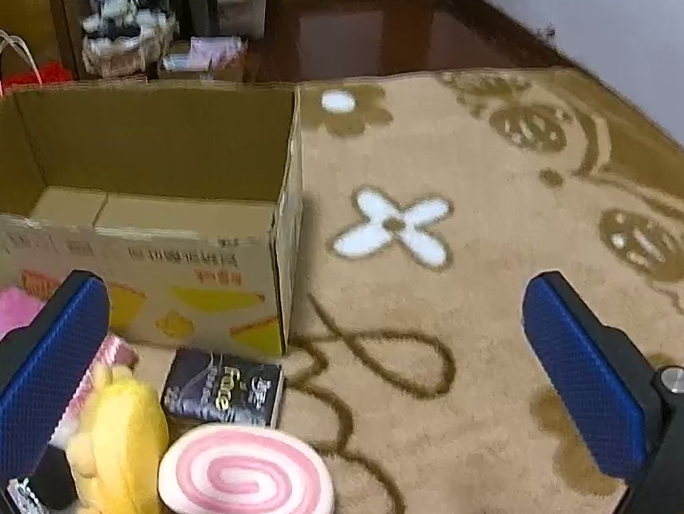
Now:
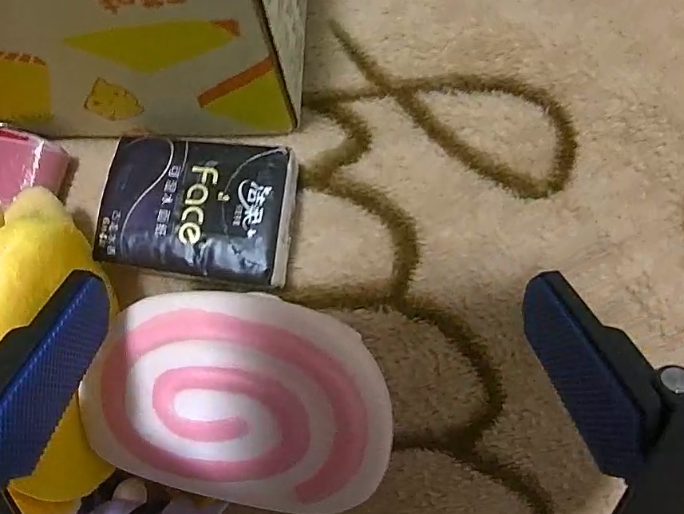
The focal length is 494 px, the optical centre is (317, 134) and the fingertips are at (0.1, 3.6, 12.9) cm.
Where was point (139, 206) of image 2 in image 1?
[190, 386]
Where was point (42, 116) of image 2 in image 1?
[124, 326]
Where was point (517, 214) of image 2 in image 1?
[415, 407]
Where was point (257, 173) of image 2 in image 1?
[262, 375]
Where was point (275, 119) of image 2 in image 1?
[273, 348]
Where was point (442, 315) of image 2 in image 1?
[367, 459]
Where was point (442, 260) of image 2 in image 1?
[367, 430]
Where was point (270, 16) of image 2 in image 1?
[282, 294]
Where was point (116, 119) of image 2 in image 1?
[173, 336]
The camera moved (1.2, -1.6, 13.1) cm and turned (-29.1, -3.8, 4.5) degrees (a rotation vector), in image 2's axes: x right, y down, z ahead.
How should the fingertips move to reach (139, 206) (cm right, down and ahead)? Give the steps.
Same point in image 1: (190, 386)
Lens distortion: noticeable, but triangulation still works here
Without the rotation = (190, 386) rotated by (29.1, 3.8, -4.5) degrees = (245, 122)
Shift in x = 245 − 139 = 106 px
Pixels from centre = 245 − 317 = -72 px
Depth = (focal length × move right − pixels from centre × move ahead) ÷ shift = (494 × 1.2 − (-72) × 13.1) ÷ 106 = (592.8 − (-943.2)) ÷ 106 = 1536 ÷ 106 = 14.5 cm
Right of the camera ≈ -5.5 cm
Down from the camera ≈ 2.2 cm
Offset = (right, down, depth) − fingertips = (-5.5, 2.2, 14.5) − (0.1, 3.6, 12.9) = (-5.6, -1.4, 1.6) cm
Between the fingers? no
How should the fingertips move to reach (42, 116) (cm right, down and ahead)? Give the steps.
Same point in image 1: (124, 326)
Lens distortion: noticeable, but triangulation still works here
Without the rotation = (124, 326) rotated by (29.1, 3.8, -4.5) degrees = (177, 77)
Shift in x = 177 − 42 = 135 px
Pixels from centre = 177 − 317 = -140 px
Depth = (focal length × move right − pixels from centre × move ahead) ÷ shift = (494 × 1.2 − (-140) × 13.1) ÷ 135 = (592.8 − (-1834)) ÷ 135 = 2426.8 ÷ 135 = 18.0 cm
Right of the camera ≈ -11.3 cm
Down from the camera ≈ -0.7 cm
Offset = (right, down, depth) − fingertips = (-11.3, -0.7, 18.0) − (0.1, 3.6, 12.9) = (-11.4, -4.3, 5.1) cm
Between the fingers? no
